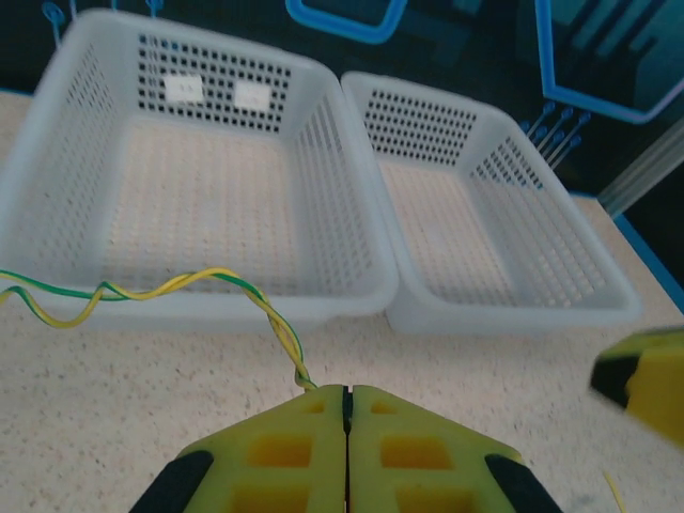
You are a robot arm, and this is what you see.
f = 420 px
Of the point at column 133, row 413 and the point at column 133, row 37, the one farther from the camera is the point at column 133, row 37.
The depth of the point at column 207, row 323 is 314mm.
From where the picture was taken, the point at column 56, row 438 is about 268mm away.
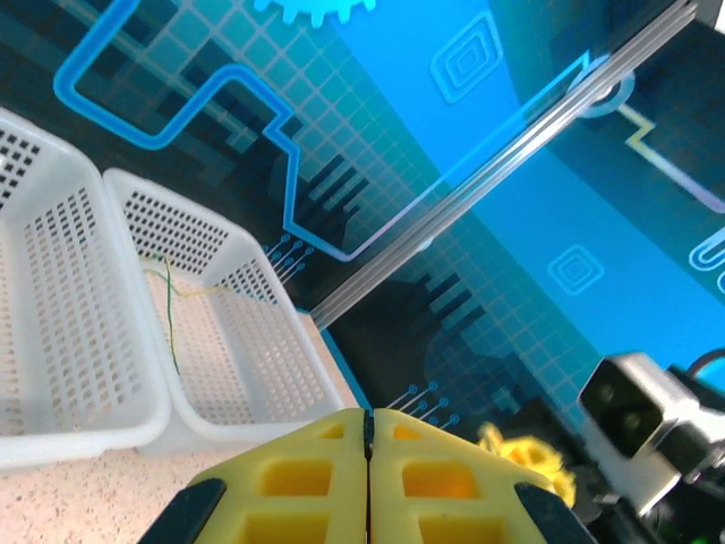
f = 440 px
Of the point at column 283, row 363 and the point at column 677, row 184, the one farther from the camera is the point at column 677, row 184.
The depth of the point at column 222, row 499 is 60mm.
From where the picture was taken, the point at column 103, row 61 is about 432mm away.
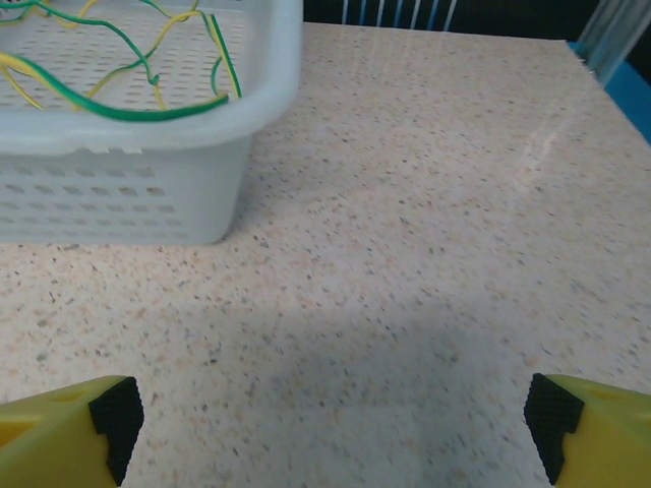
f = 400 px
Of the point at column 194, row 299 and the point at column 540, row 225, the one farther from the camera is the point at column 540, row 225.
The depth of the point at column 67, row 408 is 75mm.
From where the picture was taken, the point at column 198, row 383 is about 172mm away.
